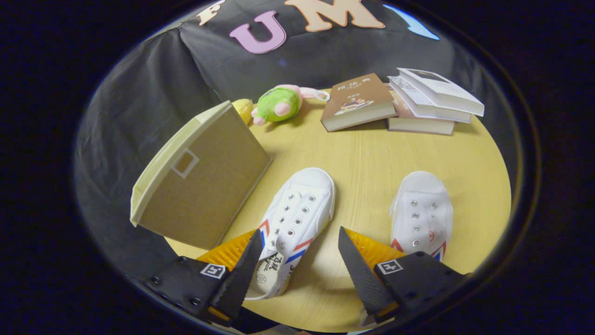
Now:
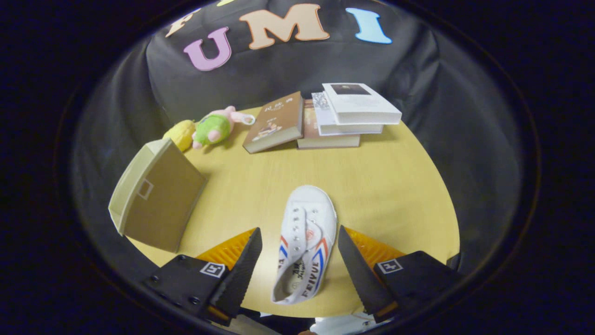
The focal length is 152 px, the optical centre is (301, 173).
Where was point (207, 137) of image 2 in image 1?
[272, 112]
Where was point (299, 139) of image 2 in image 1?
[391, 118]
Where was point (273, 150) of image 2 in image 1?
[357, 129]
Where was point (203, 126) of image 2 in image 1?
[267, 100]
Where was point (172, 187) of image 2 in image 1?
[222, 165]
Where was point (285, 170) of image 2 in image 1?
[379, 154]
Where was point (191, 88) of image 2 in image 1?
[245, 69]
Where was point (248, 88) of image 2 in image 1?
[312, 70]
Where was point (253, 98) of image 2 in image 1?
[317, 81]
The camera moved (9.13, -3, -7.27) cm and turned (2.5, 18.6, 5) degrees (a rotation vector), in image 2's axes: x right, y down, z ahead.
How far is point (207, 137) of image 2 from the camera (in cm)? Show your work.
Match in image 1: (272, 112)
Lens distortion: too large to triangulate
Estimated depth ≈ 41.4 cm
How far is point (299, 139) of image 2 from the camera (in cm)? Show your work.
Match in image 1: (391, 118)
Lens distortion: too large to triangulate
Estimated depth ≈ 38.7 cm
